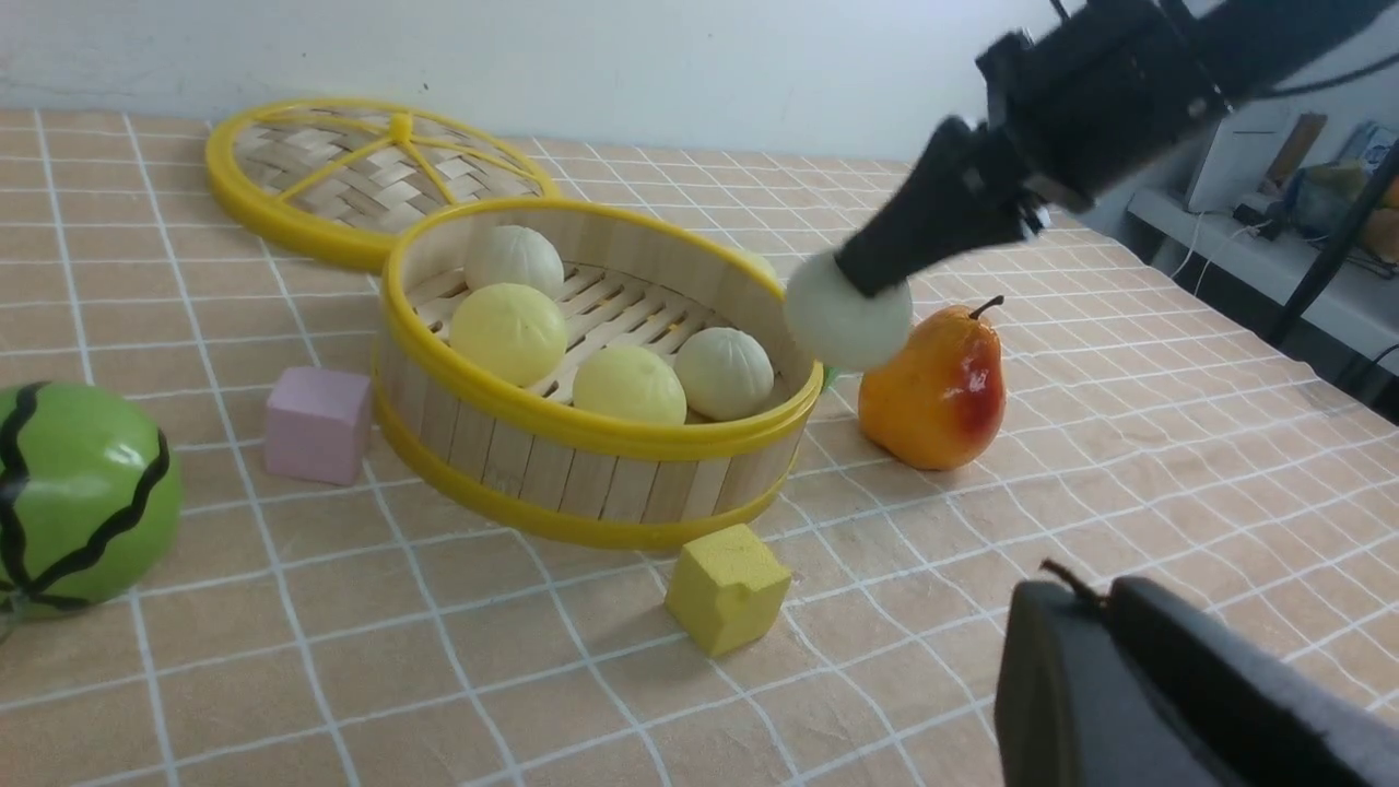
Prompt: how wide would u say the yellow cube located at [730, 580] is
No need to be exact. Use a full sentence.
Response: To fit around the yellow cube located at [730, 580], the fingers should spread 5 centimetres.

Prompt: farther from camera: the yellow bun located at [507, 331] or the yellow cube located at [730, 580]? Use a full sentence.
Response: As for the yellow bun located at [507, 331] and the yellow cube located at [730, 580], the farther away is the yellow bun.

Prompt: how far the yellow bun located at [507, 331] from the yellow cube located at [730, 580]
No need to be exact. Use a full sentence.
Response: The estimated distance from the yellow cube located at [730, 580] to the yellow bun located at [507, 331] is 16 centimetres.

